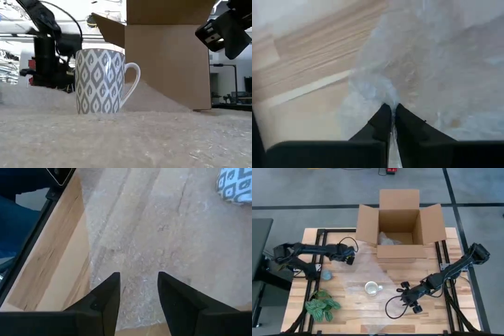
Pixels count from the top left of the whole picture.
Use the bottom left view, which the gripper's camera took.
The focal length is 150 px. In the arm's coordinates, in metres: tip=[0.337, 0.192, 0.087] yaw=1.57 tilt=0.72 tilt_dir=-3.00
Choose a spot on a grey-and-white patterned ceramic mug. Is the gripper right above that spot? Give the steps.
Grey-and-white patterned ceramic mug: pixel (248, 188)
Spot straight below the gripper: (143, 293)
Offset right in the image: about 0.127 m
Offset up in the image: about 0.111 m
Image right, in the arm's axes = (cos(yaw), sin(yaw)) = (cos(1.57), sin(1.57)) = (0.001, 1.000)
Image up, in the arm's axes = (-sin(yaw), cos(yaw)) = (-1.000, 0.001)
Move = offset right * image right + offset up * image up = 0.127 * (0.001, 1.000) + 0.111 * (-1.000, 0.001) = (-0.111, 0.127) m
Goal = tip + move = (0.337, 0.192) + (-0.111, 0.127) = (0.226, 0.319) m
Distance to move = sqrt((-0.111)^2 + 0.127^2) = 0.169 m
Lined up (within 0.02 m)? 0.169 >= 0.02, so no
